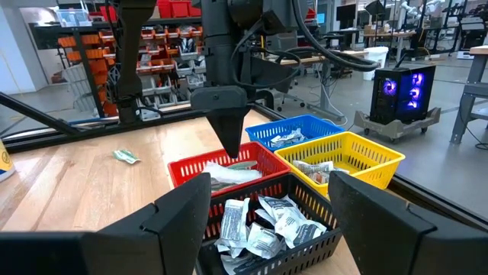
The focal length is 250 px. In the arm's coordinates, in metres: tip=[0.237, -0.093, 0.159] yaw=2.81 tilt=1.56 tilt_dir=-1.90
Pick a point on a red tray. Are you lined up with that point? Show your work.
Red tray: pixel (185, 168)
Where the gripper would land if lowered vertically: below the image
Gap right in the image ≈ -0.112 m
Gap up in the image ≈ 0.246 m
Image right, in the arm's axes = (cos(yaw), sin(yaw)) = (cos(2.81), sin(2.81)) = (-0.946, 0.326)
Image up, in the arm's axes = (-sin(yaw), cos(yaw)) = (-0.326, -0.946)
Move = gap right × image right + gap up × image up = -0.112 × (-0.946, 0.326) + 0.246 × (-0.326, -0.946) = (0.026, -0.269) m
New position = tip + move = (0.237, -0.093) + (0.026, -0.269) = (0.263, -0.362) m
Length of the move = √(0.026² + (-0.269)²) = 0.270 m
Lined up (within 0.02 m)? 0.270 ≥ 0.02, so no
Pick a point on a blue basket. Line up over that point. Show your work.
Blue basket: pixel (316, 127)
Where the gripper would land if lowered vertically: below the image
Gap right in the image ≈ 0.124 m
Gap up in the image ≈ 0.383 m
Image right, in the arm's axes = (cos(yaw), sin(yaw)) = (cos(2.81), sin(2.81)) = (-0.946, 0.326)
Image up, in the arm's axes = (-sin(yaw), cos(yaw)) = (-0.326, -0.946)
Move = gap right × image right + gap up × image up = 0.124 × (-0.946, 0.326) + 0.383 × (-0.326, -0.946) = (-0.242, -0.322) m
New position = tip + move = (0.237, -0.093) + (-0.242, -0.322) = (-0.005, -0.415) m
Length of the move = √((-0.242)² + (-0.322)²) = 0.403 m
Already lined up (within 0.02 m)? 0.403 ≥ 0.02, so no
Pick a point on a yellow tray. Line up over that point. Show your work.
Yellow tray: pixel (370, 160)
Where the gripper would land if lowered vertically: below the image
Gap right in the image ≈ 0.176 m
Gap up in the image ≈ 0.256 m
Image right, in the arm's axes = (cos(yaw), sin(yaw)) = (cos(2.81), sin(2.81)) = (-0.946, 0.326)
Image up, in the arm's axes = (-sin(yaw), cos(yaw)) = (-0.326, -0.946)
Move = gap right × image right + gap up × image up = 0.176 × (-0.946, 0.326) + 0.256 × (-0.326, -0.946) = (-0.250, -0.185) m
New position = tip + move = (0.237, -0.093) + (-0.250, -0.185) = (-0.013, -0.278) m
Length of the move = √((-0.250)² + (-0.185)²) = 0.311 m
Already lined up (within 0.02 m)? 0.311 ≥ 0.02, so no
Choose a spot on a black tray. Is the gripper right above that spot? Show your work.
Black tray: pixel (299, 258)
Where the gripper would land if lowered vertically: below the image
Gap right in the image ≈ 0.031 m
Gap up in the image ≈ 0.087 m
Image right, in the arm's axes = (cos(yaw), sin(yaw)) = (cos(2.81), sin(2.81)) = (-0.946, 0.326)
Image up, in the arm's axes = (-sin(yaw), cos(yaw)) = (-0.326, -0.946)
Move = gap right × image right + gap up × image up = 0.031 × (-0.946, 0.326) + 0.087 × (-0.326, -0.946) = (-0.058, -0.072) m
New position = tip + move = (0.237, -0.093) + (-0.058, -0.072) = (0.179, -0.165) m
Length of the move = √((-0.058)² + (-0.072)²) = 0.092 m
Lined up (within 0.02 m)? 0.092 ≥ 0.02, so no
